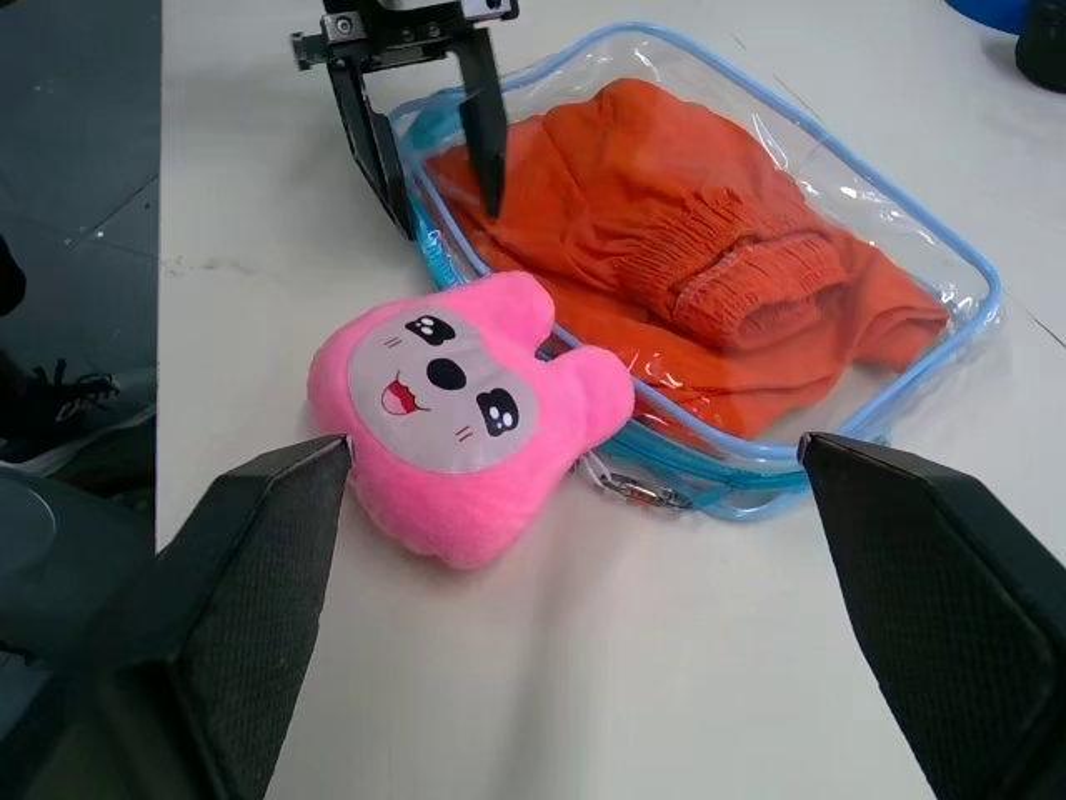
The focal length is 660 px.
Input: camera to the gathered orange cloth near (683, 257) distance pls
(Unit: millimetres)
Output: 273 mm.
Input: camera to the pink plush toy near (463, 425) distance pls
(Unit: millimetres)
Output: 186 mm.
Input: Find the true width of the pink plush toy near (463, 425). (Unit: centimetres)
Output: Something like 9.1 cm.
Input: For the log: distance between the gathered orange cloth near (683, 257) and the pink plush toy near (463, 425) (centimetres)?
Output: Best guess: 13.7 cm.
